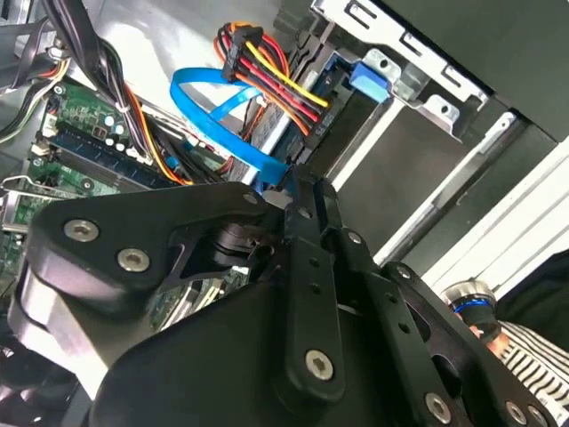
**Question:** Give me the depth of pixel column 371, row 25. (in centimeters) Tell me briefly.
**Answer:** The estimated depth of pixel column 371, row 25 from the camera is 12.8 centimeters.

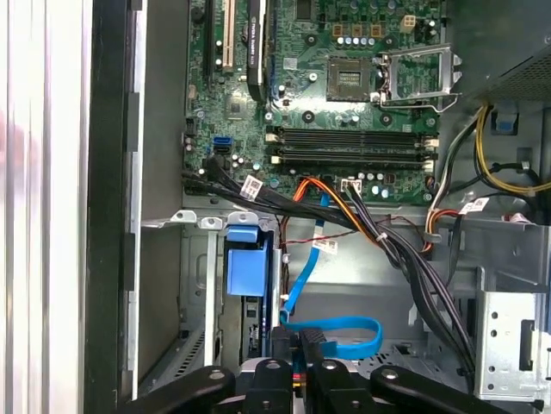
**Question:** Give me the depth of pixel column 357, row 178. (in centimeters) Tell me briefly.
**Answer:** The estimated depth of pixel column 357, row 178 from the camera is 32.2 centimeters.

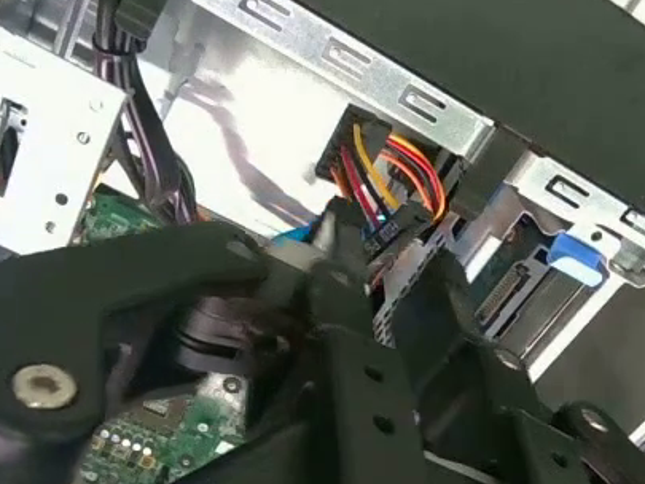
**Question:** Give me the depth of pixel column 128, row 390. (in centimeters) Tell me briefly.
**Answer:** The estimated depth of pixel column 128, row 390 from the camera is 9.4 centimeters.

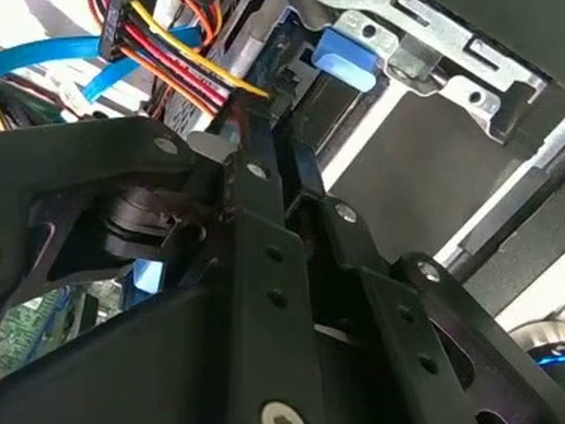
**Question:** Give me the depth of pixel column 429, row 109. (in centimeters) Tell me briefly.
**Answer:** The estimated depth of pixel column 429, row 109 from the camera is 25.1 centimeters.

